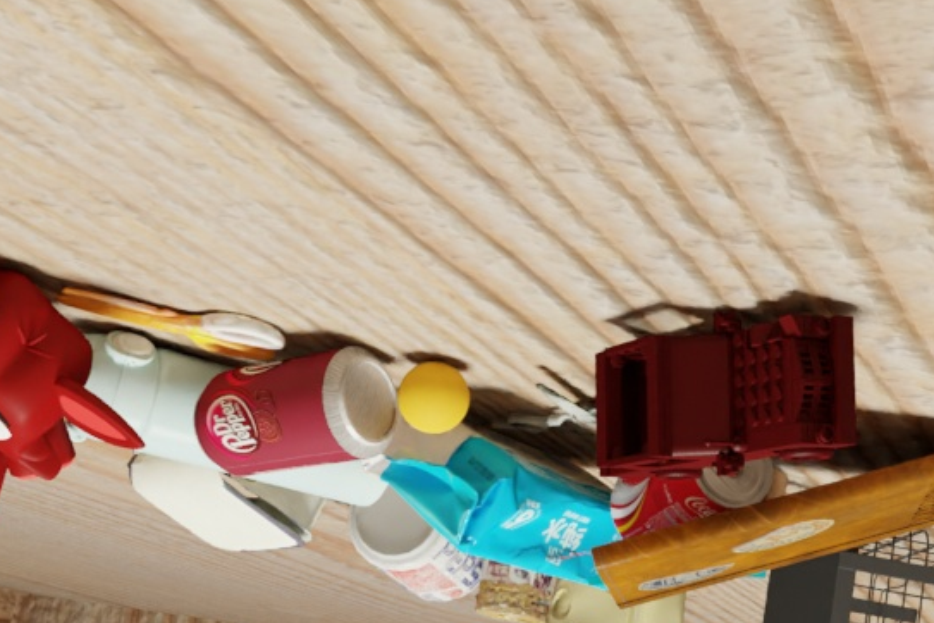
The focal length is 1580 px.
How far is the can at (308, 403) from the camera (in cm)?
90.3
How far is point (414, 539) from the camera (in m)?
1.142
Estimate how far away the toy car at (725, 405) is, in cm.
73.2
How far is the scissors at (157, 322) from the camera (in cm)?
86.8
